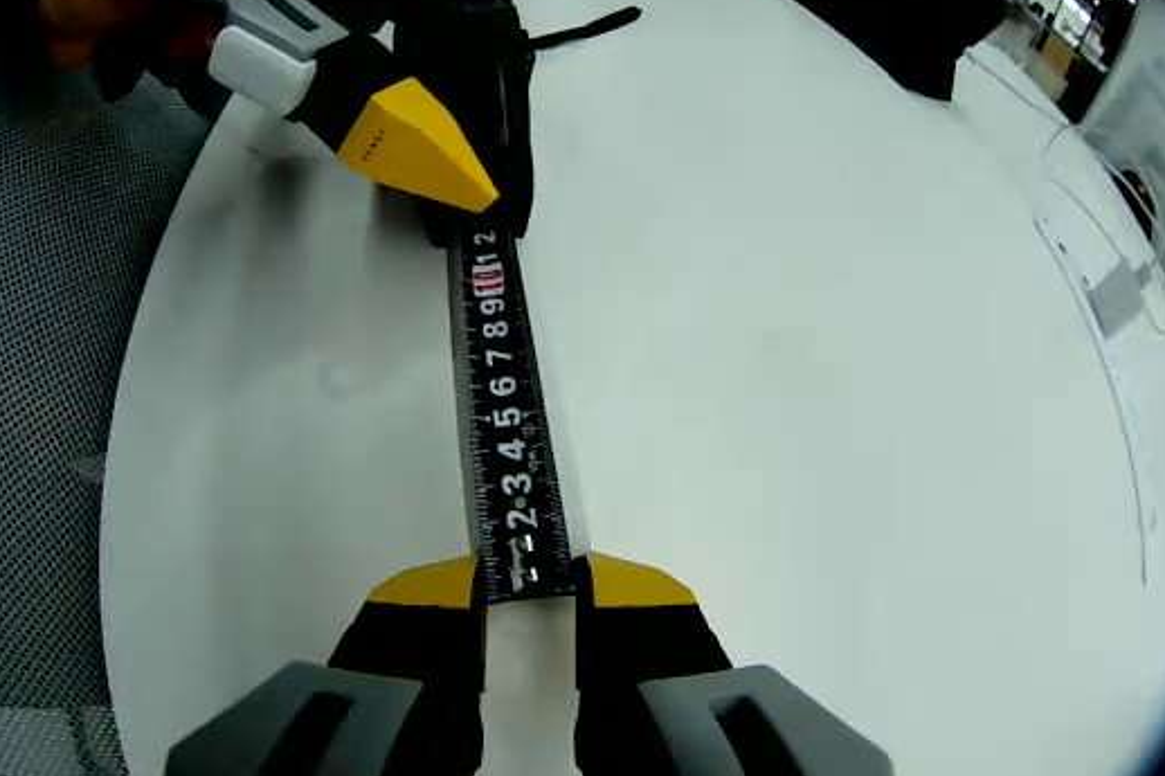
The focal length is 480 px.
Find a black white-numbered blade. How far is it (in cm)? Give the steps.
Position in the image: (511, 471)
Endpoints: (459, 418), (543, 403)
Size in the image = √((543 − 459)² + (418 − 403)²) = 85 px
True size ≈ 2.2 cm
Depth = focal length × true size ÷ size in the image = 480 × 2.2 ÷ 85 = 12.4 cm
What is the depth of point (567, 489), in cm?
13.7
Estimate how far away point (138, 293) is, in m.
0.20
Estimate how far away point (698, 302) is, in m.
0.17
